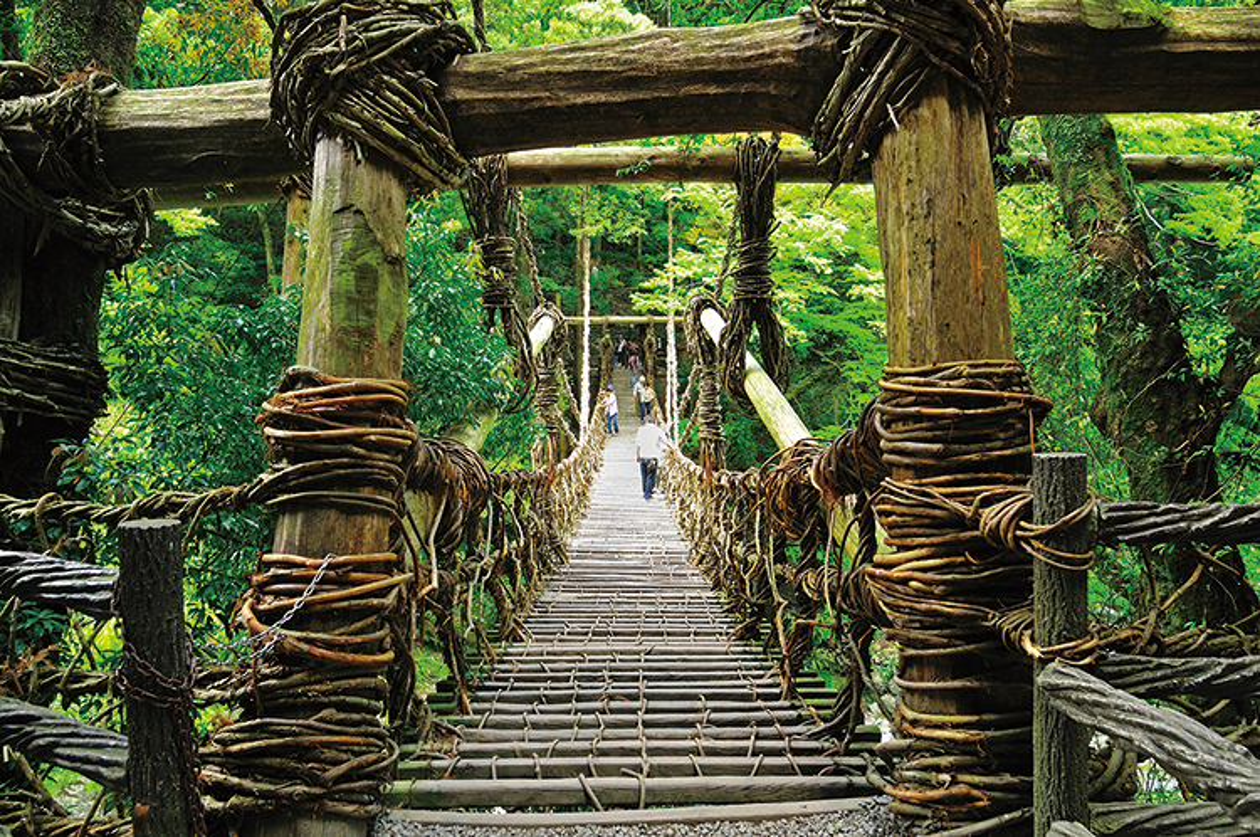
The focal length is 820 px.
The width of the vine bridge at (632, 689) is 7.2 feet.
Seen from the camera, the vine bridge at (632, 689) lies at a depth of 15.5 feet.
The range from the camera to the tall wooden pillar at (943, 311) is 10.0 feet.
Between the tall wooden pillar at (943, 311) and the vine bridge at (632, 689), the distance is 9.3 feet.
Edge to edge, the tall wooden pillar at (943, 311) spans 1.5 feet.
